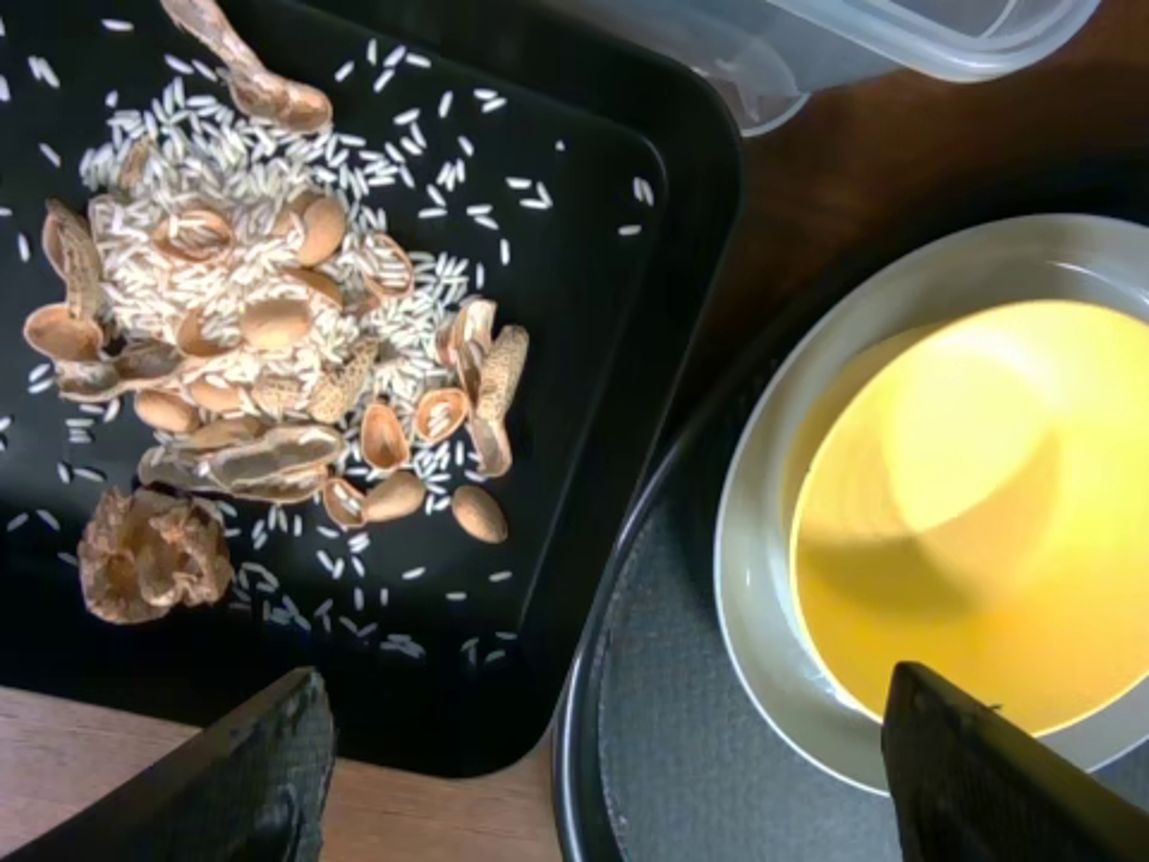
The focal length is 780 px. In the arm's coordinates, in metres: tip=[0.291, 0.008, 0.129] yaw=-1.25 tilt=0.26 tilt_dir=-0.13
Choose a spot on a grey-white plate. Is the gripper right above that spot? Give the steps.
Grey-white plate: at (1087, 259)
Going straight down, the gripper lands at: (557, 447)
Error right in the picture ≈ 0.154 m
Error up in the picture ≈ 0.055 m
Picture right, in the arm's axes = (cos(yaw), sin(yaw)) = (cos(-1.25), sin(-1.25)) = (0.315, -0.949)
Picture up, in the arm's axes = (-sin(yaw), cos(yaw)) = (0.949, 0.315)
Move = error right × picture right + error up × picture up = 0.154 × (0.315, -0.949) + 0.055 × (0.949, 0.315) = (0.101, -0.129) m
Goal = tip + move = (0.291, 0.008) + (0.101, -0.129) = (0.392, -0.121) m
Distance to move = √(0.101² + (-0.129)²) = 0.164 m
Lined up (within 0.02 m)? 0.164 ≥ 0.02, so no
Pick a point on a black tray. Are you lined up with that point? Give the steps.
Black tray: at (609, 118)
Going straight down, the gripper lands at: (557, 447)
Error right in the picture ≈ 0.014 m
Error up in the picture ≈ 0.090 m
Picture right, in the arm's axes = (cos(yaw), sin(yaw)) = (cos(-1.25), sin(-1.25)) = (0.315, -0.949)
Picture up, in the arm's axes = (-sin(yaw), cos(yaw)) = (0.949, 0.315)
Move = error right × picture right + error up × picture up = 0.014 × (0.315, -0.949) + 0.090 × (0.949, 0.315) = (0.090, 0.015) m
Goal = tip + move = (0.291, 0.008) + (0.090, 0.015) = (0.381, 0.023) m
Distance to move = √(0.090² + 0.015²) = 0.091 m
Lined up (within 0.02 m)? 0.091 ≥ 0.02, so no
